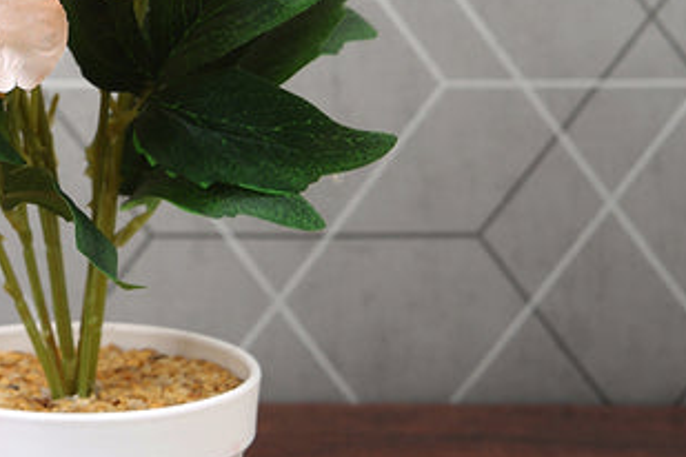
the ceramic pot rim depth value: 817 millimeters
lens-to-green leaf located at column 247, row 134 distance: 802 millimeters
lens-to-green stem located at column 105, row 225 distance: 873 millimeters
the point at column 229, row 129 depth estimate: 806 millimeters
